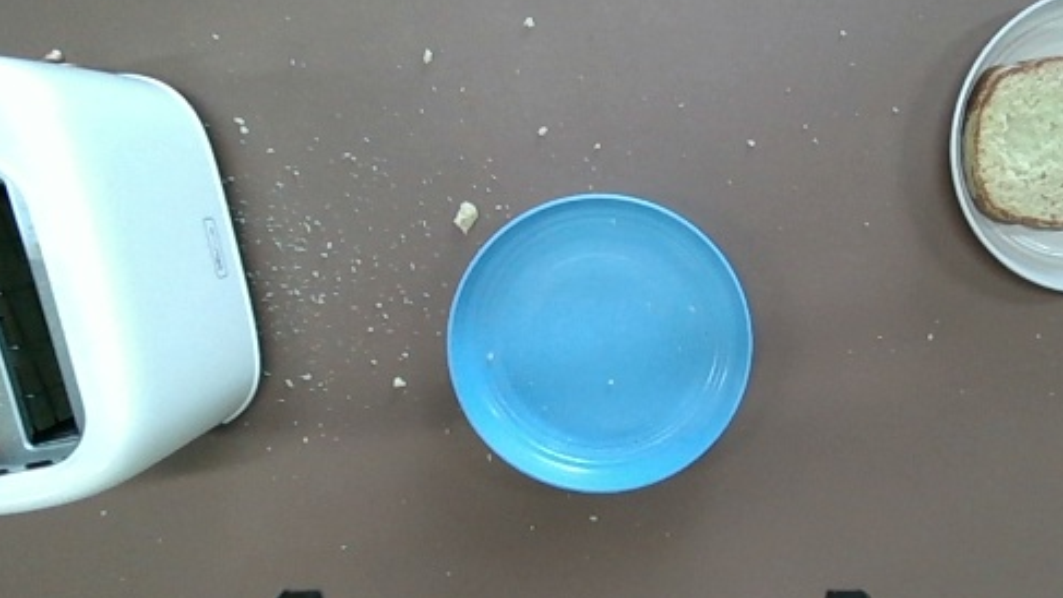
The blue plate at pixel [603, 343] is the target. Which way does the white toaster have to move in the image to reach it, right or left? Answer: right
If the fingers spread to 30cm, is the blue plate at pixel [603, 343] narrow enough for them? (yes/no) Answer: Yes
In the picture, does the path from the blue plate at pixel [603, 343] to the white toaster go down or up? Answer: up
